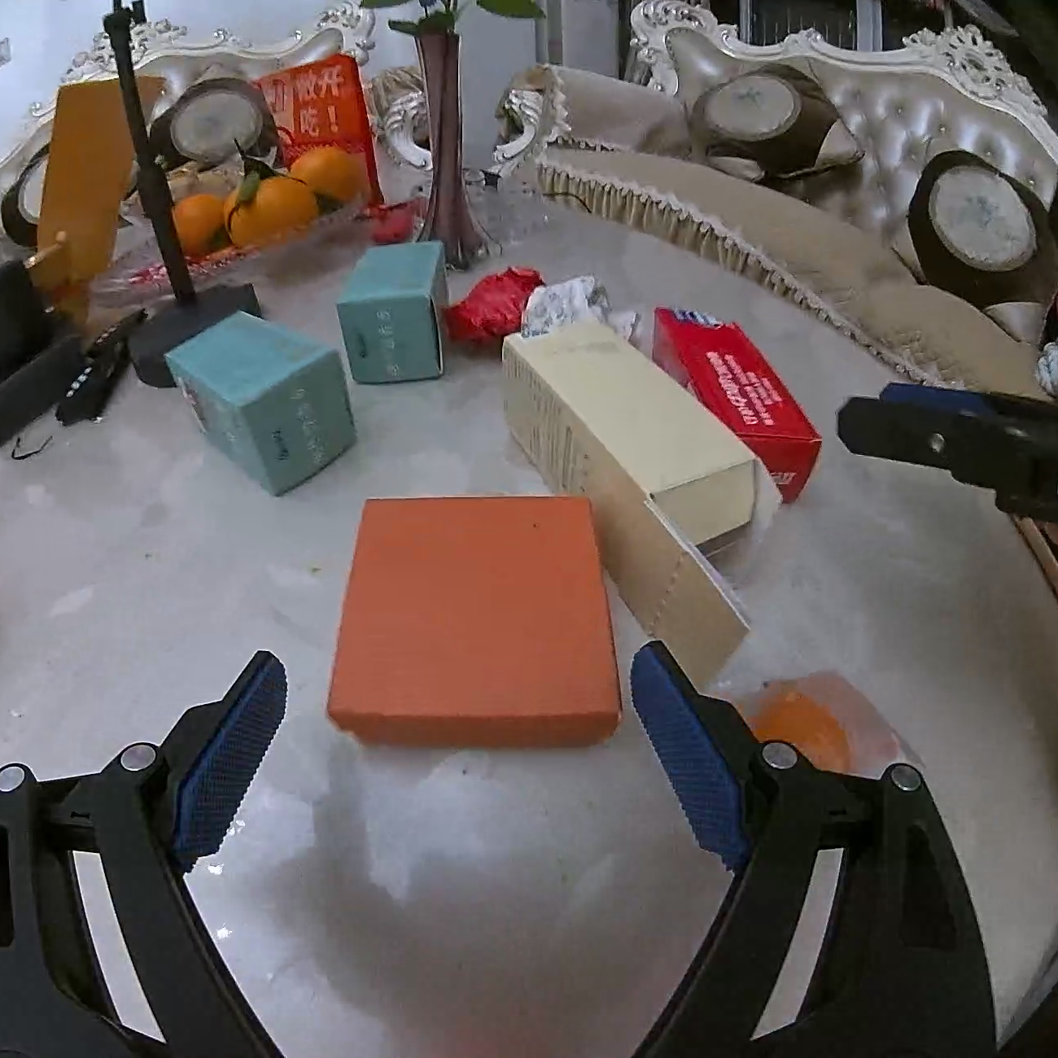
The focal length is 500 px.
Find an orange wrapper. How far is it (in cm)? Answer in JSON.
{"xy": [804, 721], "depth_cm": 9.7}
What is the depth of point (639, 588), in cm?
14.6
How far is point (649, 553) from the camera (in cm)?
13.4
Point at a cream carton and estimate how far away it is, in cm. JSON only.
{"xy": [621, 428], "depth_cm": 14.3}
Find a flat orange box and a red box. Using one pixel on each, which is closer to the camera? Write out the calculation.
Flat orange box: at (476, 619), depth ≈ 12.5 cm
Red box: at (735, 400), depth ≈ 16.8 cm
Compare the depths: 12.5 < 16.8
Answer: flat orange box
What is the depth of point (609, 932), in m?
0.09
